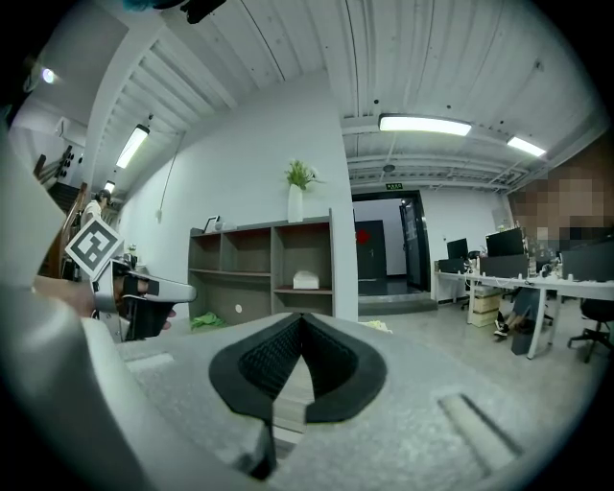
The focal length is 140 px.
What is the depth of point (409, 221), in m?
3.183
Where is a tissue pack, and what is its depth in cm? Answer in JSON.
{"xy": [304, 279], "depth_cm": 55.6}
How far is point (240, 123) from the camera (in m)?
1.003
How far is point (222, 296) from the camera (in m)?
0.805
